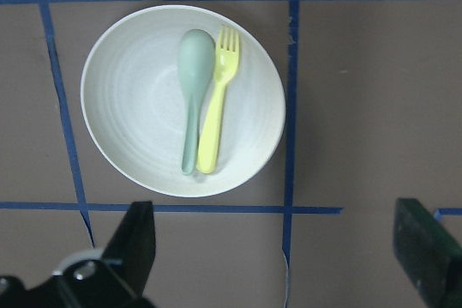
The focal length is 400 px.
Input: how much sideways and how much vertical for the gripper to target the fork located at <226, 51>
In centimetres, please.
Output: left by 3.4 and up by 4.7
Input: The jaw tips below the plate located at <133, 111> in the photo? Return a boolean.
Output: true
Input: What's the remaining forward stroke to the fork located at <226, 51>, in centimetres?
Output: 23.4
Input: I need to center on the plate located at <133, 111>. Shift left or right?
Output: left
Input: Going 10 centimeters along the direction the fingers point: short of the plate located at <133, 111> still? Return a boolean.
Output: true
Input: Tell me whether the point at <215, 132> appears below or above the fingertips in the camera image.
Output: above
